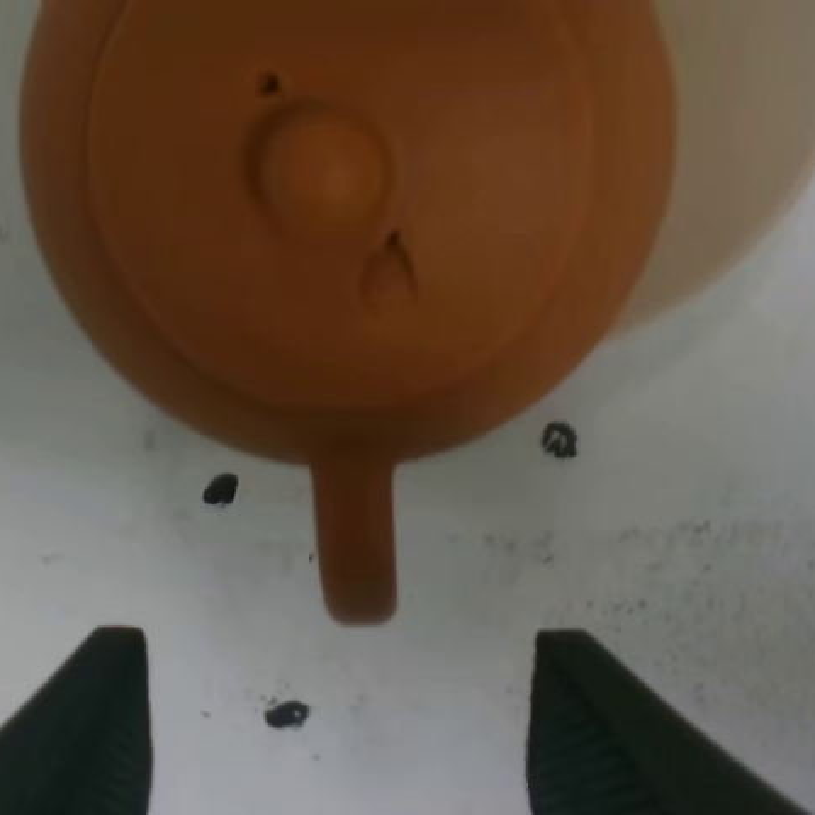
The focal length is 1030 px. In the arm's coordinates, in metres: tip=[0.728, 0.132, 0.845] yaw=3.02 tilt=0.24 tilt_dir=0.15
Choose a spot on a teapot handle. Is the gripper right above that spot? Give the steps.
Teapot handle: pixel (355, 544)
Spot straight below the gripper: (376, 564)
Error right in the image ≈ -0.002 m
Error up in the image ≈ 0.003 m
Image right, in the arm's axes = (cos(yaw), sin(yaw)) = (cos(3.02), sin(3.02)) = (-0.993, 0.121)
Image up, in the arm's axes = (-sin(yaw), cos(yaw)) = (-0.121, -0.993)
Move = error right × image right + error up × image up = -0.002 × (-0.993, 0.121) + 0.003 × (-0.121, -0.993) = (0.002, -0.003) m
Target = tip + move = (0.728, 0.132) + (0.002, -0.003) = (0.730, 0.129) m
Distance to move = √(0.002² + (-0.003)²) = 0.004 m
Lined up (within 0.02 m)? 0.004 < 0.02, so yes
